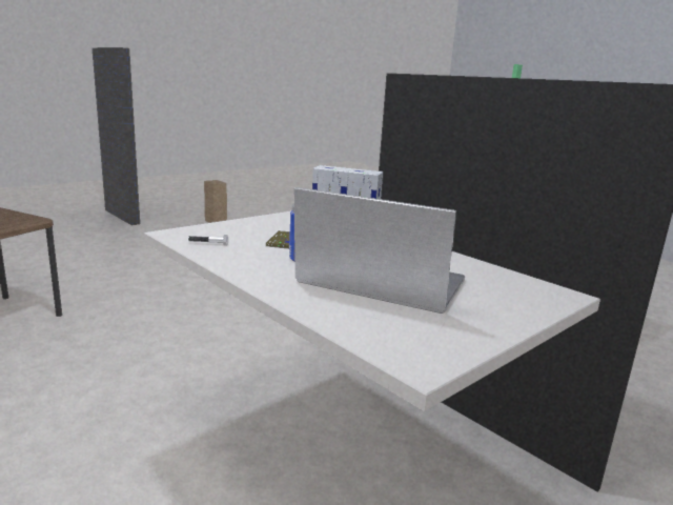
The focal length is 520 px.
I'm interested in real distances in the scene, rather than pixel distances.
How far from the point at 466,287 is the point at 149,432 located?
115.6 cm

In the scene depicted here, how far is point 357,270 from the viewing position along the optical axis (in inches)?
41.67

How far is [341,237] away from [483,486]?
0.978 metres

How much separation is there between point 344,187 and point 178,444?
96.6cm

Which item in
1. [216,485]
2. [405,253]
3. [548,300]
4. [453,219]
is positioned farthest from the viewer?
[216,485]

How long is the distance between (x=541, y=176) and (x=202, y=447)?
1.317 m

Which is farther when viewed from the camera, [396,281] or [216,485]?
[216,485]

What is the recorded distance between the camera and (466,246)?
175.1 centimetres

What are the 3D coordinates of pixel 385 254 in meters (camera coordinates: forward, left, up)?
(1.019, -0.095, -0.003)

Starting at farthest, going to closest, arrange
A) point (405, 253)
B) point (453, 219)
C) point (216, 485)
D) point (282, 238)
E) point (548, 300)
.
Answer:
point (216, 485)
point (282, 238)
point (548, 300)
point (405, 253)
point (453, 219)

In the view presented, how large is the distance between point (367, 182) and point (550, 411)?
925mm

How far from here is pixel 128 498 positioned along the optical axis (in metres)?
1.432

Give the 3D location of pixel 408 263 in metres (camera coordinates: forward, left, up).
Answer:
(1.005, -0.138, -0.021)

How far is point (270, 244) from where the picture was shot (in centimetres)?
135.2

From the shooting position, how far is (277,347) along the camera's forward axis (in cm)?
227.7

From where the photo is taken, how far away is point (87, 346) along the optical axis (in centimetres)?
219.4

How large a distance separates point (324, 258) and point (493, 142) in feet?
2.675

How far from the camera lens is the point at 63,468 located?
1523 millimetres

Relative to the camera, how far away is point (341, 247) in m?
1.055

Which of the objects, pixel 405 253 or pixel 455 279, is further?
pixel 455 279

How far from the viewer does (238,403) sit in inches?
73.78

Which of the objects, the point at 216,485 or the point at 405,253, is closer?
the point at 405,253

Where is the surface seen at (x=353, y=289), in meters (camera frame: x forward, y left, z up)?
(1.077, -0.036, -0.077)
